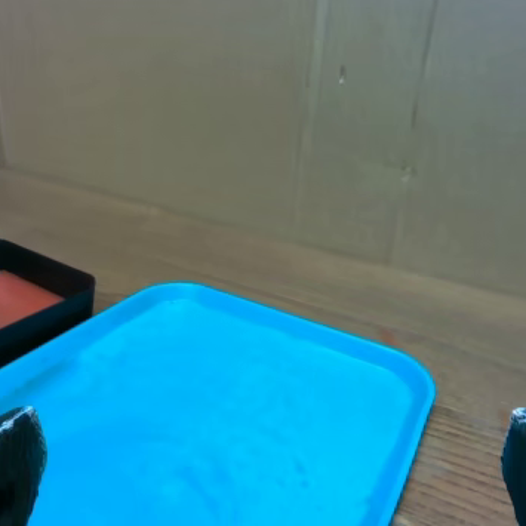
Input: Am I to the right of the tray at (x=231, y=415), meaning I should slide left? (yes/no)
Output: Yes.
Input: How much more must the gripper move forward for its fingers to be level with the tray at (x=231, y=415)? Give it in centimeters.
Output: Roughly 20.2 centimeters ahead of the tips.
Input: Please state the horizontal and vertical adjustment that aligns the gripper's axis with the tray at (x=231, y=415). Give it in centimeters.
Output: Move the gripper 3.0 centimeters left and 18.2 centimeters down.
